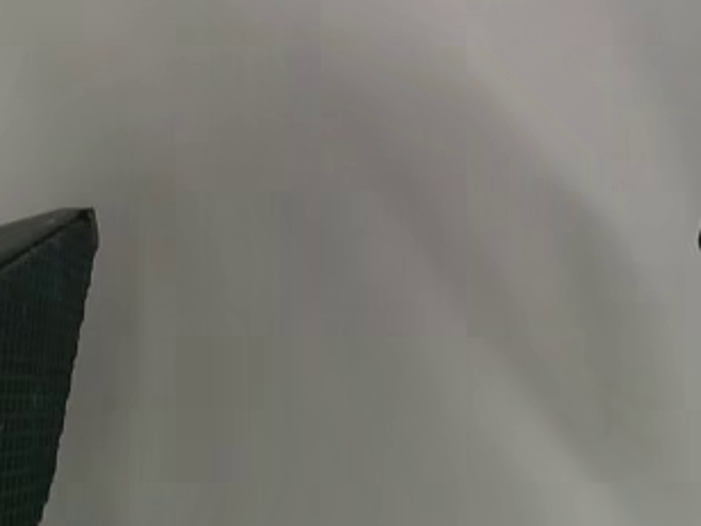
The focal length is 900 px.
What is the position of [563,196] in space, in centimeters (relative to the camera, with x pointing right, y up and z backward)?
(3.6, 1.1, -15.3)

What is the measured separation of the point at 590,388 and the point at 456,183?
0.126 ft

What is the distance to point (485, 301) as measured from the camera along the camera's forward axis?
0.144m

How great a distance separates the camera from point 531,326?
0.144 metres

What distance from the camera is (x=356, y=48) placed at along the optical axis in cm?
15.2

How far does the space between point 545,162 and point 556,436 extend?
0.046 meters

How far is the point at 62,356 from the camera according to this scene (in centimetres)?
9.3

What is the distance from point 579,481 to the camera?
0.442ft

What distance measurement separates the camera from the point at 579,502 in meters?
0.133

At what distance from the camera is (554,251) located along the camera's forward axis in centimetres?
15.0

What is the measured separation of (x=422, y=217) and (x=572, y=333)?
30 mm

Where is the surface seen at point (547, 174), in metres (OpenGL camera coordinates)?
(0.034, 0.015, -0.154)

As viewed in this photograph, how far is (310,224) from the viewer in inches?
5.49

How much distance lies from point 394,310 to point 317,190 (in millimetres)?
22

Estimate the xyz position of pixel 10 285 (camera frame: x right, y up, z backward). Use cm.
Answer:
(-2.9, -0.2, -7.6)

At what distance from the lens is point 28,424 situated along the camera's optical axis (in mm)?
81

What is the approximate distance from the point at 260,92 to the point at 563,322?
0.061m

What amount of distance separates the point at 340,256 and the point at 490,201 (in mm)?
28
